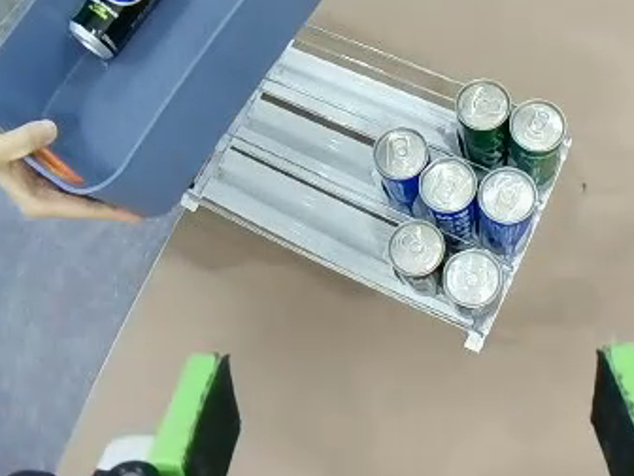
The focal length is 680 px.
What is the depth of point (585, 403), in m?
0.65
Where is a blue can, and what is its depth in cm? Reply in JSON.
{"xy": [508, 191], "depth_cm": 59.0}
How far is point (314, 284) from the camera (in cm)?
72.2
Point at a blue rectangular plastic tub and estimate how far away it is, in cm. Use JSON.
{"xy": [38, 78], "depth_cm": 59.2}
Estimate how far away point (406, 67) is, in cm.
80.1
